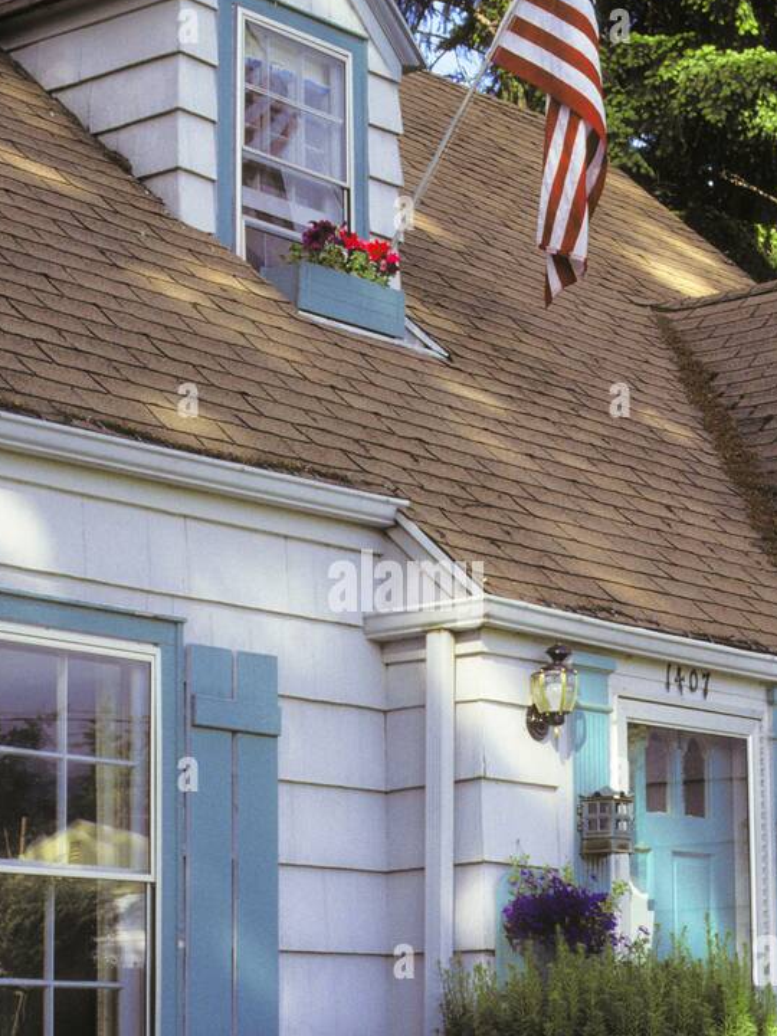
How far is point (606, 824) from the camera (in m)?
8.195
